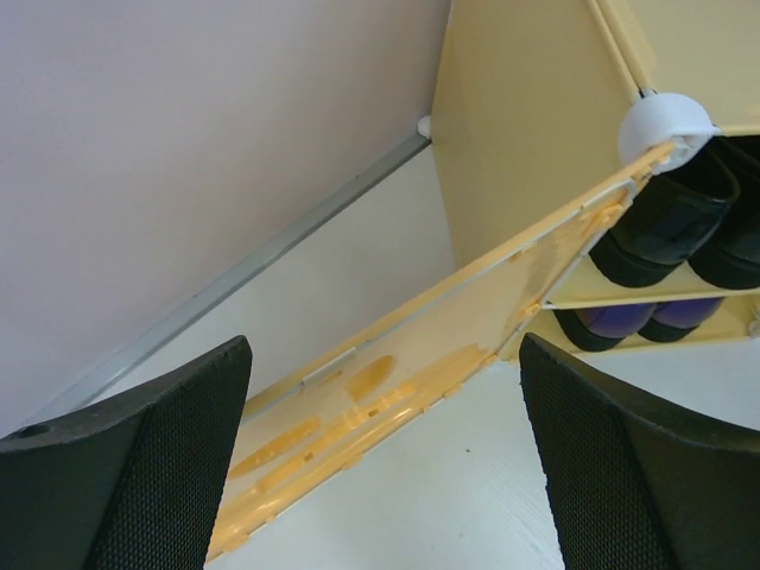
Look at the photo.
fingertips—the black shoe at (682, 207) distance? 27.7cm.
how far the dark purple shoe at (595, 329) from gripper fingers 40.3cm.
